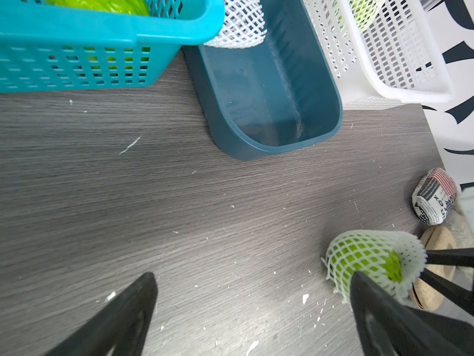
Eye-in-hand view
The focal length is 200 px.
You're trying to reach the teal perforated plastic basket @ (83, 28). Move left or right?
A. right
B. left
B
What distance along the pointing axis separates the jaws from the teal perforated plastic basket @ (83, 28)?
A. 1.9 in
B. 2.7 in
A
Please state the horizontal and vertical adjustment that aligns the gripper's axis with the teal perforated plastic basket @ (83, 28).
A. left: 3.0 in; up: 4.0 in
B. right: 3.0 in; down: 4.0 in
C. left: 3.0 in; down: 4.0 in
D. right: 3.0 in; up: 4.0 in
A
